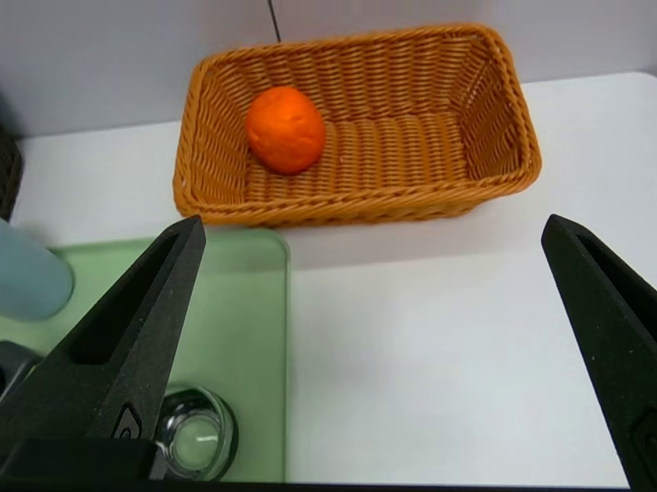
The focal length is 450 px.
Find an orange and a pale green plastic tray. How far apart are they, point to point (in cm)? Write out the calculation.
Orange: at (285, 128), depth ≈ 39.0 cm
Pale green plastic tray: at (230, 357), depth ≈ 38.5 cm
Offset across the image ≈ 20.5 cm
Depth offset = 39.0 - 38.5 = 0.5 cm
Straight-line distance = √(offset across the image² + depth offset²) = √(20.5² + 0.5²) = 20.5 cm
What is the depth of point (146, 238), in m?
0.446
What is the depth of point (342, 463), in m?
0.337
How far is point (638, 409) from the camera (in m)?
0.083
